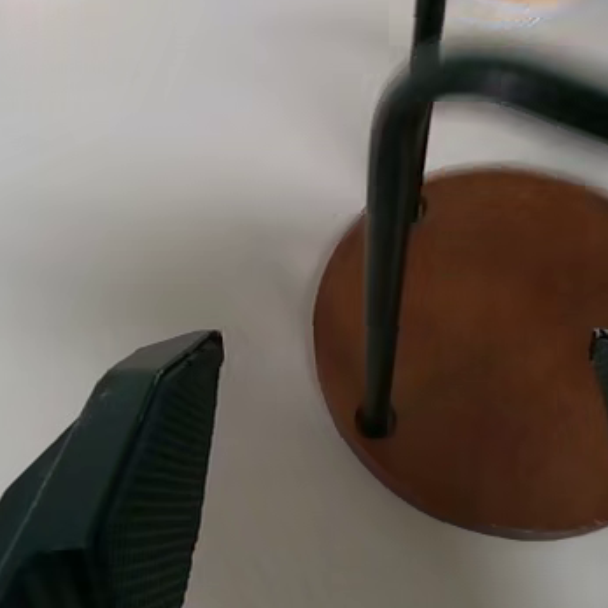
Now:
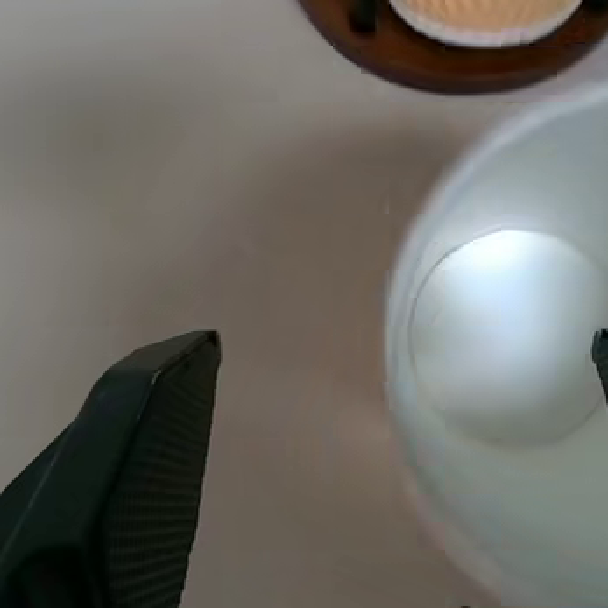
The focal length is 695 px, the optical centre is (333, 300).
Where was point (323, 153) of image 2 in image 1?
[292, 566]
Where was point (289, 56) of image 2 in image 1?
[288, 439]
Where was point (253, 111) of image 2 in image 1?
[231, 493]
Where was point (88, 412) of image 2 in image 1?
on the gripper
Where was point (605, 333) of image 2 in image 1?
on the gripper
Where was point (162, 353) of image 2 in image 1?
on the gripper
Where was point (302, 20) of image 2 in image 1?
[313, 401]
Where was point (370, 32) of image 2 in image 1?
[380, 438]
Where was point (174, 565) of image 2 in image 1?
on the gripper
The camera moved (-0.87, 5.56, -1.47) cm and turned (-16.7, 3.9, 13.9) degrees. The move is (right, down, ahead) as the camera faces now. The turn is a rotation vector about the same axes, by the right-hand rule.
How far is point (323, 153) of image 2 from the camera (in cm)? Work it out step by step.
Same point in image 1: (292, 566)
Lens distortion: small
With the camera's turn undone = (292, 566) rotated by (16.7, -3.9, -13.9) degrees = (286, 361)
Parallax in y = 361 - 153 = 208 px
Pixels from centre = 361 - 300 = 61 px
Depth = (focal length * move down - pixels from centre * move ahead) / parallax = (695 * 5.56 - 61 * (-1.47)) / 208 = (3864.2 - (-89.67)) / 208 = 3953.87 / 208 = 19.0 cm
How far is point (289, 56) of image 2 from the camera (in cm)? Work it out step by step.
Same point in image 1: (288, 439)
Lens distortion: small
With the camera's turn undone = (288, 439) rotated by (16.7, -3.9, -13.9) degrees = (252, 249)
Parallax in y = 249 - 56 = 193 px
Pixels from centre = 249 - 300 = -51 px
Depth = (focal length * move down - pixels from centre * move ahead) / parallax = (695 * 5.56 - (-51) * (-1.47)) / 193 = (3864.2 - 74.97) / 193 = 3789.23 / 193 = 19.6 cm
